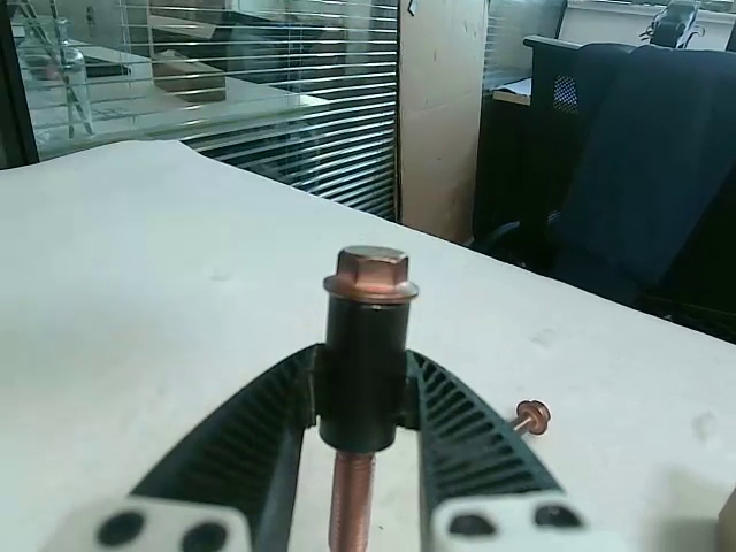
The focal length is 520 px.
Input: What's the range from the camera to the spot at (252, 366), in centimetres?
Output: It's 35.1 centimetres away.
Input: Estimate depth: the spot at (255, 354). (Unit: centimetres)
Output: Maybe 36.2 centimetres.
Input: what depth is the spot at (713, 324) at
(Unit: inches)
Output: Estimated at 29.0 inches.
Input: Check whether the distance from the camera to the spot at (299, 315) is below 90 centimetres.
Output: Yep
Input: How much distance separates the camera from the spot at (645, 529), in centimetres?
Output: Estimated at 26.4 centimetres.
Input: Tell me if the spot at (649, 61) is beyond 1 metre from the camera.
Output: Nope
